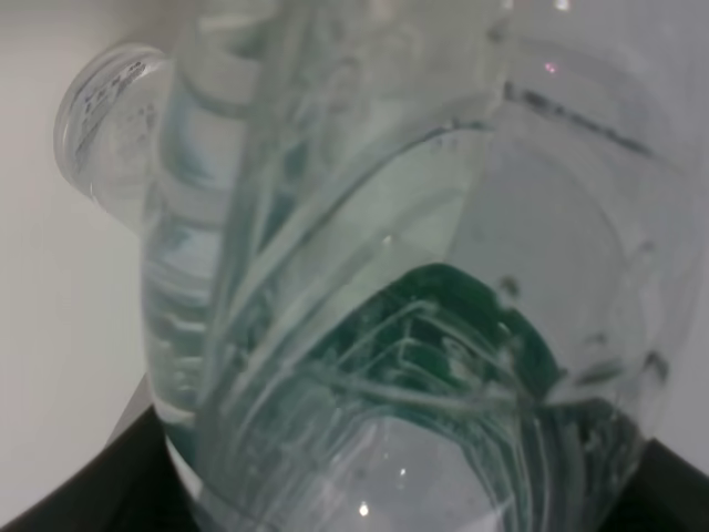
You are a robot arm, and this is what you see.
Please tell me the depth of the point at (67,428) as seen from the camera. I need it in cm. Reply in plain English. I'd estimate 28.2 centimeters.
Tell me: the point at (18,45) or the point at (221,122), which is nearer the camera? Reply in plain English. The point at (18,45), I think.
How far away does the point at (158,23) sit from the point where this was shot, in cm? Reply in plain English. 20.6 centimeters from the camera.
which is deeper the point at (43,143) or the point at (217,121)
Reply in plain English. The point at (217,121).
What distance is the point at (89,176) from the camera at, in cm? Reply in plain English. About 21.2 centimeters from the camera.
